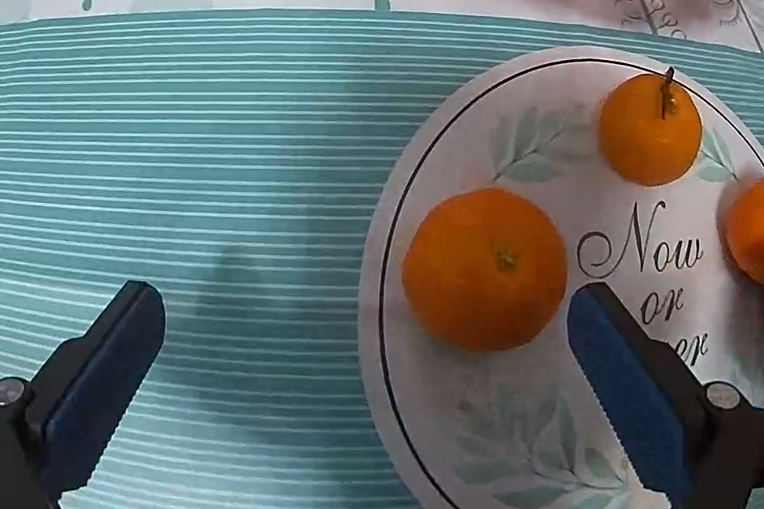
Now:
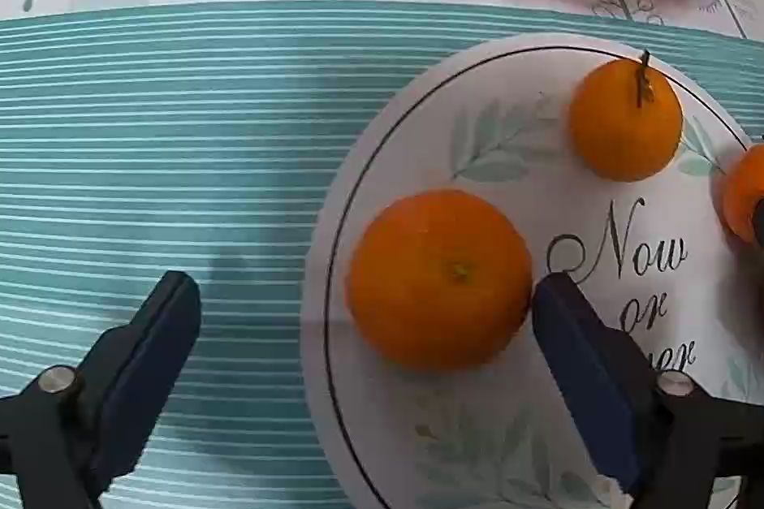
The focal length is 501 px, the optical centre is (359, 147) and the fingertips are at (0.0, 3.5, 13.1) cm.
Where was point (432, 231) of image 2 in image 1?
[479, 226]
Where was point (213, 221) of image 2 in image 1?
[273, 212]
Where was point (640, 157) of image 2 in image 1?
[663, 164]
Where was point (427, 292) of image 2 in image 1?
[474, 281]
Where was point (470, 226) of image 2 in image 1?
[513, 223]
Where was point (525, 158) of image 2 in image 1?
[559, 162]
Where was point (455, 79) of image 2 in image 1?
[498, 88]
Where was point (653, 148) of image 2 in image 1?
[675, 157]
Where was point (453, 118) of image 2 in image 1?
[496, 123]
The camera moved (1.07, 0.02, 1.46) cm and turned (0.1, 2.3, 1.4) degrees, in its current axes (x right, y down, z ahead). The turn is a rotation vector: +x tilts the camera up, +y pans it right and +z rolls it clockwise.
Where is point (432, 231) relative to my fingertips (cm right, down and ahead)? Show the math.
Same point in image 1: (479, 226)
Lens distortion: too large to triangulate
Depth ≈ 11.1 cm
Right of the camera = (x - centre x) * depth / focal length = (432 - 359) * 11.1 / 501 = 1.6 cm
Down from the camera = (y - centre y) * depth / focal length = (231 - 147) * 11.1 / 501 = 1.9 cm
Offset = (right, down, depth) - fingertips = (1.6, 1.9, 11.1) - (0.0, 3.5, 13.1) = (1.6, -1.6, -2.0) cm
Would the fingertips close on that exact spot? no
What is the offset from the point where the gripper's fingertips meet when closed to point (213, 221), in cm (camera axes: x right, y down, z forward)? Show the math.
Same point in image 1: (273, 212)
Lens distortion: too large to triangulate
Depth ≈ 14.2 cm
Right of the camera ≈ -4.3 cm
Down from the camera ≈ 2.2 cm
Offset = (right, down, depth) - fingertips = (-4.3, 2.2, 14.2) - (0.0, 3.5, 13.1) = (-4.3, -1.3, 1.1) cm
Would the fingertips close on that exact spot? maybe
